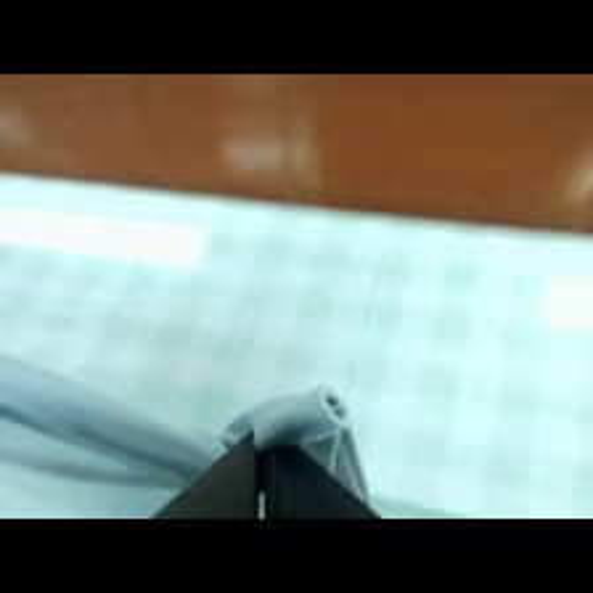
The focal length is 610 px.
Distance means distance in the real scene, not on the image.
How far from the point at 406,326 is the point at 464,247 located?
0.142m

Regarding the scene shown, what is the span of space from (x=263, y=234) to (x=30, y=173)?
0.416 m

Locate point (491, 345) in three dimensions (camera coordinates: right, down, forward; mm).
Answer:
(259, 17, 674)

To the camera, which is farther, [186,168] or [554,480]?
[186,168]

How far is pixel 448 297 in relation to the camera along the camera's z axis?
720mm

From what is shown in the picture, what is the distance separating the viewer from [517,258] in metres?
0.738

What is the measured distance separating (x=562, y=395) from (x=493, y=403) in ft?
0.225

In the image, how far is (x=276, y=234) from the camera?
2.694 ft

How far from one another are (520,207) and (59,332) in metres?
0.612

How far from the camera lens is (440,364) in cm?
67.1

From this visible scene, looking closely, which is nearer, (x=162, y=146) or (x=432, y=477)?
(x=432, y=477)

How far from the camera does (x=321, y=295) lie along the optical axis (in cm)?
75.3

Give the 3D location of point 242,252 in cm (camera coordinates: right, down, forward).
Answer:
(-2.0, -10.3, 81.2)

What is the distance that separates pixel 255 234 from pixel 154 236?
0.144 metres

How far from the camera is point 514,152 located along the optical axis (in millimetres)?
740

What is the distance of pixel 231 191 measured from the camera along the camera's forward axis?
0.878m

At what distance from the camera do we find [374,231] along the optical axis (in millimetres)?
797

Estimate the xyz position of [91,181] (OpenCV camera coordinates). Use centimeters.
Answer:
(-25.7, -23.0, 93.9)

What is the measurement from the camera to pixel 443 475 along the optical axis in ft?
1.969

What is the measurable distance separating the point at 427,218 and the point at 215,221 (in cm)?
28.8
